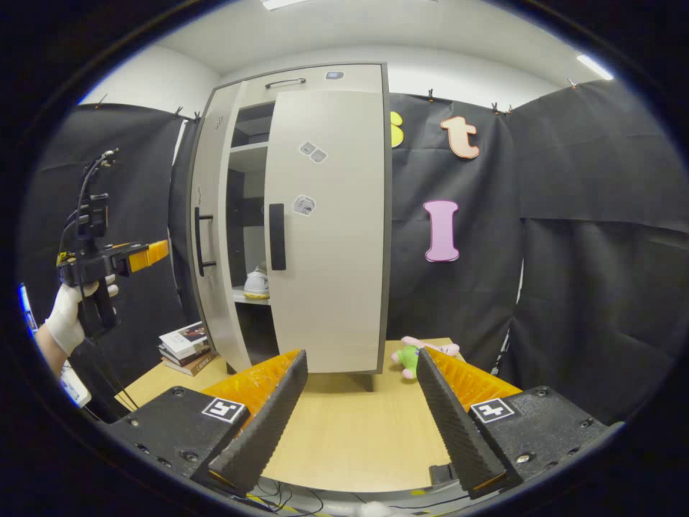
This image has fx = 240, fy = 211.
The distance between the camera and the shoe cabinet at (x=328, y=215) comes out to 18.1 inches.
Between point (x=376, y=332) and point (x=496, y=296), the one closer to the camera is point (x=376, y=332).
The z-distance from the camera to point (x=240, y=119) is 21.1 inches.
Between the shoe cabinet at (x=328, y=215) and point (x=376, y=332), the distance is 12.8 inches.
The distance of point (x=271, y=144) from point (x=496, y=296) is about 46.4 inches.
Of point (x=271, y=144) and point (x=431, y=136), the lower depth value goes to point (x=271, y=144).
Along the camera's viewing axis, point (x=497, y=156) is 33.8 inches out.
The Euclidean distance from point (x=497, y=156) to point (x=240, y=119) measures 45.1 inches.
